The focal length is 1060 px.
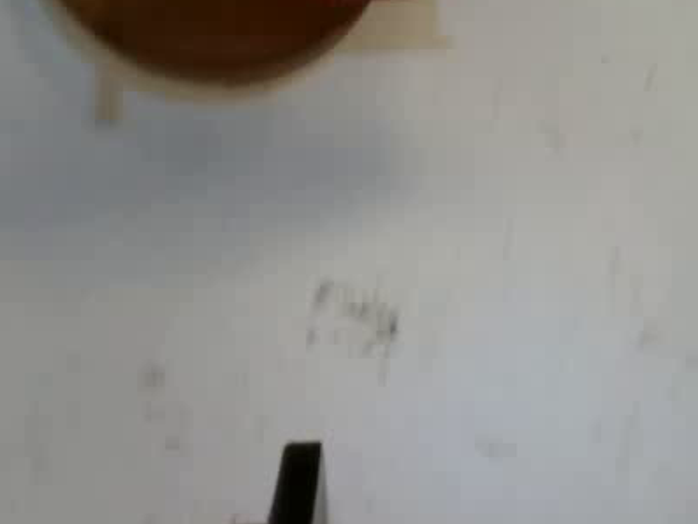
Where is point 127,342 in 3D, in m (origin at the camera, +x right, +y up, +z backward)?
(-0.083, -0.030, -0.399)

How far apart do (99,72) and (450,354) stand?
0.176m

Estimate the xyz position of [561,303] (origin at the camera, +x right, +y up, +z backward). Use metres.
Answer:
(0.081, -0.016, -0.402)

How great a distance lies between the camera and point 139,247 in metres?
0.408

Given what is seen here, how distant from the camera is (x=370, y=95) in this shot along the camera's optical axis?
0.421 meters

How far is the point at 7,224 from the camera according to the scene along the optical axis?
1.345 feet

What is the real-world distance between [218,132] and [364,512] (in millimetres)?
156

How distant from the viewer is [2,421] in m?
0.393

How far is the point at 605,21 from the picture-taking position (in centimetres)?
42.7

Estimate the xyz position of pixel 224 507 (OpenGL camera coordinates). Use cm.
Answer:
(-4.5, -8.9, -38.6)

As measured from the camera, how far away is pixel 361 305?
15.82 inches

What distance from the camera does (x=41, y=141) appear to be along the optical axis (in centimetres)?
41.7

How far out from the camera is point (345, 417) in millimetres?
392

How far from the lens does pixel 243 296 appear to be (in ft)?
1.322

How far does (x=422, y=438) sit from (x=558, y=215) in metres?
0.101

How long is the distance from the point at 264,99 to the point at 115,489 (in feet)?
0.523

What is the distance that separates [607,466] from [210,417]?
14.7 cm

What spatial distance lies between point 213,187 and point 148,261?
3.8 cm
